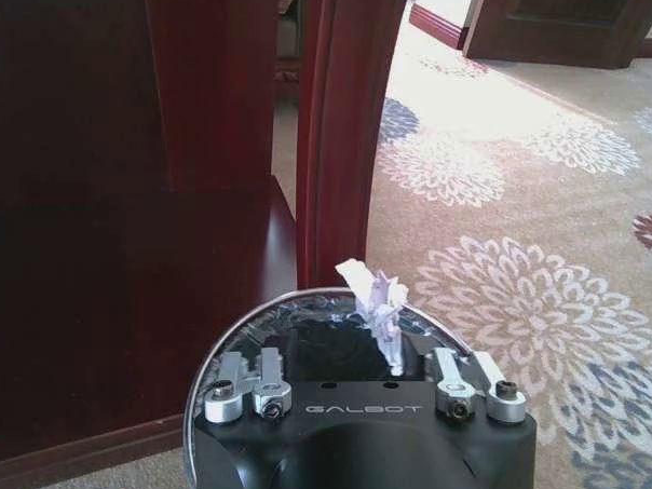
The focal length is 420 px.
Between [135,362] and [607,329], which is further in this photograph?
[607,329]

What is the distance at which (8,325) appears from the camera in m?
0.506

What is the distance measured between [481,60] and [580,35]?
45.3cm

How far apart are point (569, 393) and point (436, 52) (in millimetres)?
1577

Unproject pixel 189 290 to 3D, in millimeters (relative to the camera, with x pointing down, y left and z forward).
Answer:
(63, 186, 577)

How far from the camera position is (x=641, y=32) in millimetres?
1853

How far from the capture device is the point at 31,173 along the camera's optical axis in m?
0.617

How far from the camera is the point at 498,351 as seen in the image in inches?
25.78

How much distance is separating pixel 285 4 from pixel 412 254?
62.3cm

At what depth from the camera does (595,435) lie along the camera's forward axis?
0.565m

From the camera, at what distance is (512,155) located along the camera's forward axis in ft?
3.775

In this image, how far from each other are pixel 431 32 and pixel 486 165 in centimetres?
118.9

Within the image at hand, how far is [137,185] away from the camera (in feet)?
2.270

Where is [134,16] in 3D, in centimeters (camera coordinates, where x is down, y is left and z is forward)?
(-29.8, 25.0, 54.9)

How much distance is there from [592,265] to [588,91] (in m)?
1.151

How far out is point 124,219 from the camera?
2.179ft

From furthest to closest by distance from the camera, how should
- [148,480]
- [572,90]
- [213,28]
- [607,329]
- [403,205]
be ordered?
[572,90] → [403,205] → [607,329] → [213,28] → [148,480]

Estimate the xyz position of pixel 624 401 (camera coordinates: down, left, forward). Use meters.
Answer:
(0.231, -0.440, 0.611)

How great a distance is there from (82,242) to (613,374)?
83.2 centimetres

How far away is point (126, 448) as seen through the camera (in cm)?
45.7

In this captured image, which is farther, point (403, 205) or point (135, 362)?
point (403, 205)

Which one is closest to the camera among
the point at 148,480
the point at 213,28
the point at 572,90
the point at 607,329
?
the point at 148,480

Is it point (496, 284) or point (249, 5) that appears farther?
point (496, 284)
